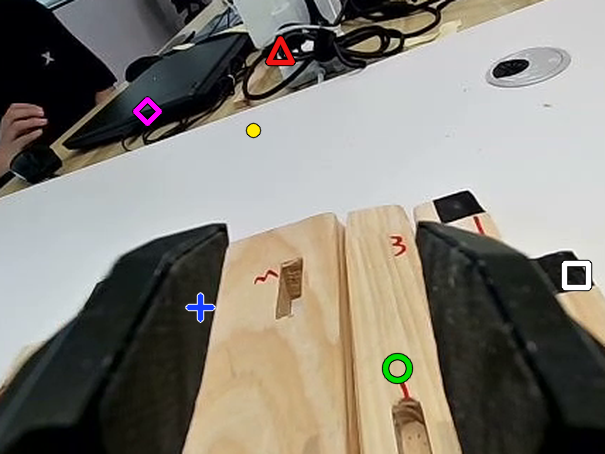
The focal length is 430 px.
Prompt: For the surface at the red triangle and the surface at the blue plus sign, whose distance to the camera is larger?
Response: the surface at the red triangle

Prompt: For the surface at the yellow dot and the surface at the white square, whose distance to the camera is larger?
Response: the surface at the yellow dot

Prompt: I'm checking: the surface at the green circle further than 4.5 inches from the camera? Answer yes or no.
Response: yes

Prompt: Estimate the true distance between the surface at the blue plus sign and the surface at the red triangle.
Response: about 18.5 inches

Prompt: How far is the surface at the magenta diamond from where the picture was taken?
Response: about 24.0 inches

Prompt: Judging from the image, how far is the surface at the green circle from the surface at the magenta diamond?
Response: about 22.4 inches

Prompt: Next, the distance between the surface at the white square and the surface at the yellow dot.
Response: about 14.0 inches

